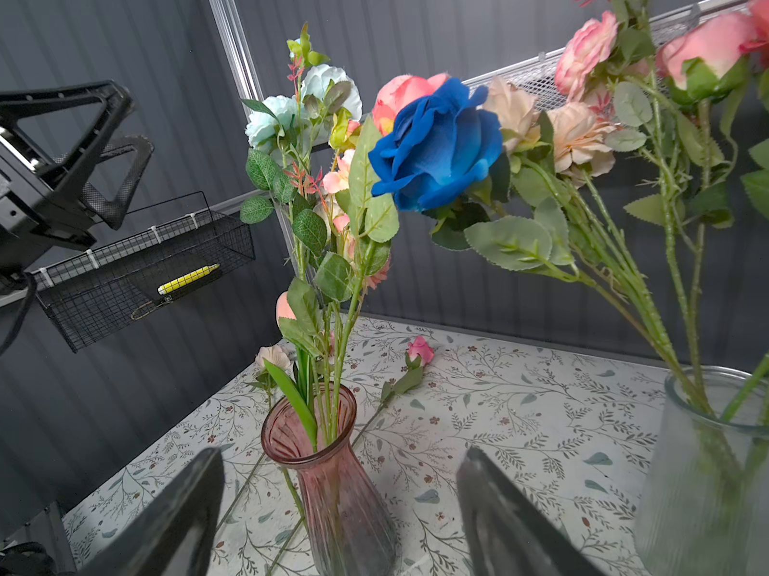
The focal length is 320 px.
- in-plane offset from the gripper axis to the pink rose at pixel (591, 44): right: 0.223m, up: 0.133m
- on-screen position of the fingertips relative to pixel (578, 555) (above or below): above
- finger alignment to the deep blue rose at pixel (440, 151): right: 0.054m, up: 0.068m
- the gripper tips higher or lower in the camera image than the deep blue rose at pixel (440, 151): lower
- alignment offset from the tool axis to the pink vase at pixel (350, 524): right: 0.012m, down: 0.272m
